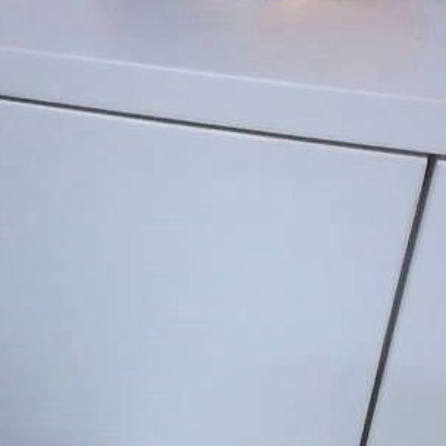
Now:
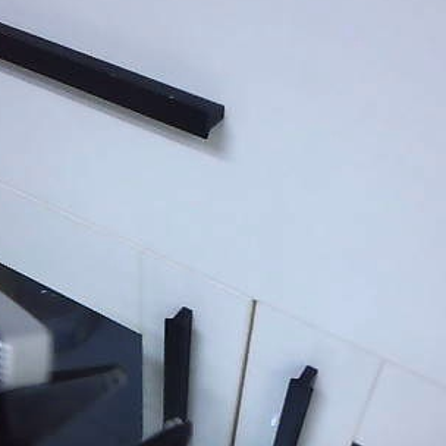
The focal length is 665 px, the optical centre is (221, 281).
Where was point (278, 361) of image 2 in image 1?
out of view
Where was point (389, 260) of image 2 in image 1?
[71, 364]
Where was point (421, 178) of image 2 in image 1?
[65, 296]
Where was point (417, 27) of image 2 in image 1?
[10, 184]
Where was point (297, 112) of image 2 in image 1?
out of view
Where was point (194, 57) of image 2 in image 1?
out of view
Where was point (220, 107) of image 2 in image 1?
out of view
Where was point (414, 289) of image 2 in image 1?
[100, 384]
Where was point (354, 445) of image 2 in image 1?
out of view
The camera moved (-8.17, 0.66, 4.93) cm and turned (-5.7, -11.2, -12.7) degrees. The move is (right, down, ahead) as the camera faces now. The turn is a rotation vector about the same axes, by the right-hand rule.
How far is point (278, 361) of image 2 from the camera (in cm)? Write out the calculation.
Same point in image 1: out of view, so can't triangulate
Estimated depth: about 35.5 cm
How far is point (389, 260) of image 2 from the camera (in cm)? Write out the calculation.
Same point in image 1: (71, 364)
Lens distortion: small
Without the rotation = (71, 364) rotated by (5.7, 11.2, 12.7) degrees = (196, 277)
Shift in x = 196 - 389 = -193 px
Pixels from centre = 196 - 221 = -25 px
Depth = (focal length * move right - pixels from centre * move ahead) / shift = (665 * (-8.17) - (-25) * 4.93) / (-193) = (-5433.05 - (-123.25)) / (-193) = -5309.8 / (-193) = 27.5 cm
